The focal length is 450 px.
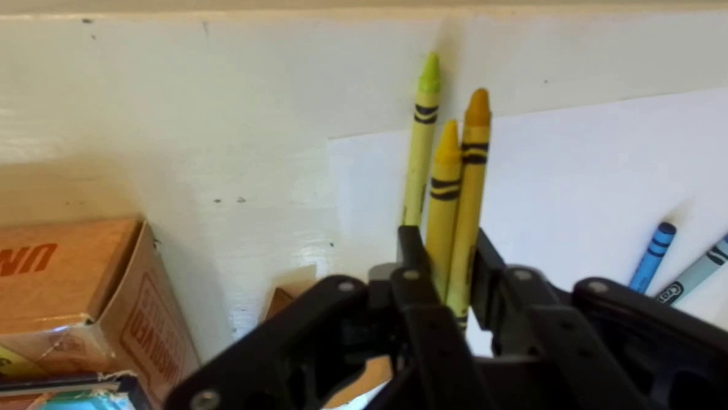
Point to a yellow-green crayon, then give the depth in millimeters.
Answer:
(420,152), 170 millimeters

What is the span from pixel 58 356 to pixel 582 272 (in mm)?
235

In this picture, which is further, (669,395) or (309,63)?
(309,63)

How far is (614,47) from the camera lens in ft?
0.534

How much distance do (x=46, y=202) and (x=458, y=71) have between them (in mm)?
163

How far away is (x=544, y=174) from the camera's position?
19.4cm

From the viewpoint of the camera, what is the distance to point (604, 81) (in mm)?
171

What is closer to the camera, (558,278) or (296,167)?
(296,167)

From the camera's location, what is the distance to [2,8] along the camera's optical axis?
138mm

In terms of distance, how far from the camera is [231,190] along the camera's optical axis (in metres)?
0.180

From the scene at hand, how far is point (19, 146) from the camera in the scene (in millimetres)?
157

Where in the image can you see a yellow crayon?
(443,213)

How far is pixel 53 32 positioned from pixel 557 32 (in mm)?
163

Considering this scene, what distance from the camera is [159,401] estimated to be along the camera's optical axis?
0.589 ft

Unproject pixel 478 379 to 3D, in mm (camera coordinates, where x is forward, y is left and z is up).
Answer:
(79, -20, -31)

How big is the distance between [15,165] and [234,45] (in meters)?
0.094

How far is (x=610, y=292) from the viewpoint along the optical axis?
0.118m

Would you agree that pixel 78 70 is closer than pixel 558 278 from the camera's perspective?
Yes

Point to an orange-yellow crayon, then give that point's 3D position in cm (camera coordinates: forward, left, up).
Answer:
[474,195], at (14.2, -3.5, 0.3)

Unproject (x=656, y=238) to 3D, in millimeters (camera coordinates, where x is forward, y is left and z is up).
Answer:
(219, -141, -16)
